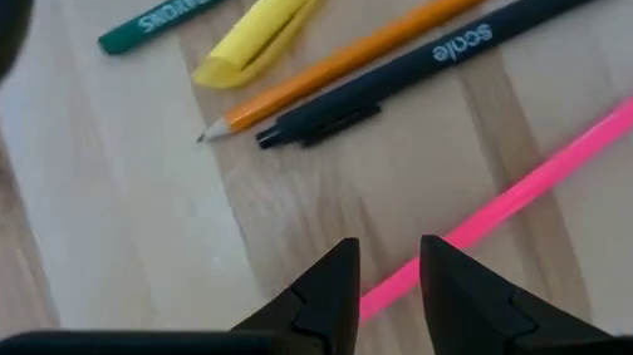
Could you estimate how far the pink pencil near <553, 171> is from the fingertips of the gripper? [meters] 0.060 m
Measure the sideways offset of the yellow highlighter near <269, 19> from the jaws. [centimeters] Left: 3.9 cm
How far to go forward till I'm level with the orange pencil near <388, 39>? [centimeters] 4.7 cm
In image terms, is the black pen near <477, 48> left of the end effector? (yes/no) No
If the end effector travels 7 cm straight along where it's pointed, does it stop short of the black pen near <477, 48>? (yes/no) No
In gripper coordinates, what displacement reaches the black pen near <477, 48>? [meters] Right: 0.029 m, up: 0.053 m and forward: 0.038 m
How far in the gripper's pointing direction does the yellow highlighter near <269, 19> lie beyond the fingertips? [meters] 0.051 m
